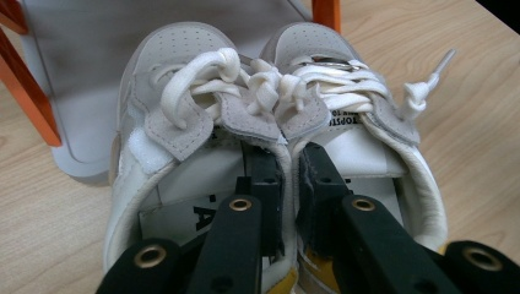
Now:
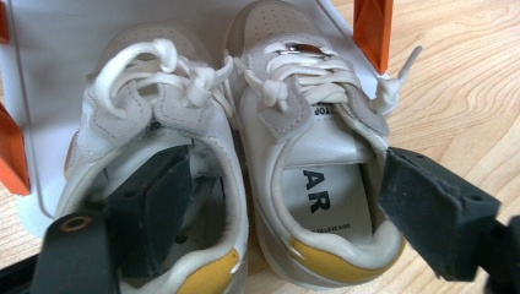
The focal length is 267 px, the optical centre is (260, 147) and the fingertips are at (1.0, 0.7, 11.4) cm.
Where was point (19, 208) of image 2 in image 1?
[54, 157]
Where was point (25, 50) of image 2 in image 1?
[42, 40]
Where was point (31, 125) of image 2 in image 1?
[55, 96]
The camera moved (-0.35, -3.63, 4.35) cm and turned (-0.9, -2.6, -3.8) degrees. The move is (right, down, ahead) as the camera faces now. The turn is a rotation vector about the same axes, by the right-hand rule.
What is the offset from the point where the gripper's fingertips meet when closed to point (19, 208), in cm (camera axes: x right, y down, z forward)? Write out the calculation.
Match in image 1: (54, 157)
Lens distortion: small
Without the rotation = (54, 157) rotated by (0.9, 2.6, 3.8) degrees = (73, 140)
Shift in y = 140 - 208 = -68 px
Pixels from centre = 140 - 147 = -7 px
Depth = (focal length * move down - pixels from centre * move ahead) / shift = (267 * (-3.63) - (-7) * 4.35) / (-68) = (-969.21 - (-30.45)) / (-68) = -938.76 / (-68) = 13.8 cm
Right of the camera ≈ -12.6 cm
Down from the camera ≈ 3.2 cm
Offset = (right, down, depth) - fingertips = (-12.6, 3.2, 13.8) - (1.0, 0.7, 11.4) = (-13.6, 2.5, 2.4) cm
Would the fingertips close on that exact spot? no
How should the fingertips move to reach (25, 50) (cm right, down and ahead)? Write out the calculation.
Match in image 1: (42, 40)
Lens distortion: small
Without the rotation = (42, 40) rotated by (0.9, 2.6, 3.8) degrees = (67, 25)
Shift in x = 67 - 25 = 42 px
Pixels from centre = 67 - 260 = -193 px
Depth = (focal length * move right - pixels from centre * move ahead) / shift = (267 * (-0.35) - (-193) * 4.35) / 42 = (-93.45 - (-839.55)) / 42 = 746.1 / 42 = 17.8 cm
Right of the camera = (x - centre x) * depth / focal length = (25 - 260) * 17.8 / 267 = -15.7 cm
Down from the camera = (y - centre y) * depth / focal length = (50 - 147) * 17.8 / 267 = -6.5 cm
Offset = (right, down, depth) - fingertips = (-15.7, -6.5, 17.8) - (1.0, 0.7, 11.4) = (-16.7, -7.2, 6.4) cm
Would the fingertips close on that exact spot? no
